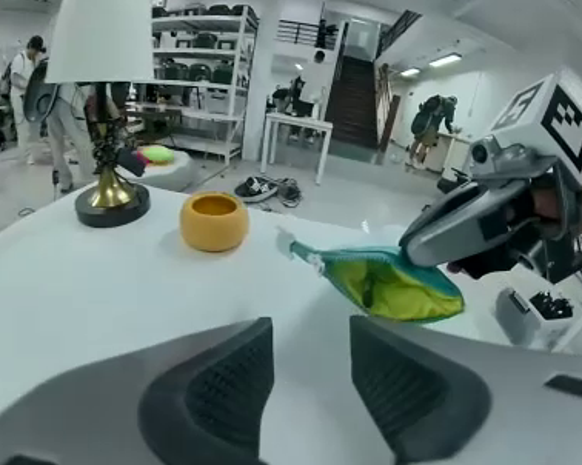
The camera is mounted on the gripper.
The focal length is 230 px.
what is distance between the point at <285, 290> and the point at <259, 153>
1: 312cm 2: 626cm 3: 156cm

1

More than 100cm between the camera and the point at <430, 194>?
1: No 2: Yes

2

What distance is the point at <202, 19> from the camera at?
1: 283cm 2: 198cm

2

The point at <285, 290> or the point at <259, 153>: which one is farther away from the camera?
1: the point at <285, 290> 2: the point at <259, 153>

2

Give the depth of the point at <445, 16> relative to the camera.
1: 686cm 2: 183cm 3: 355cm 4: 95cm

2

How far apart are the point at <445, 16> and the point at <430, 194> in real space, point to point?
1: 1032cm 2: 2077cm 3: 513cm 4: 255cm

4

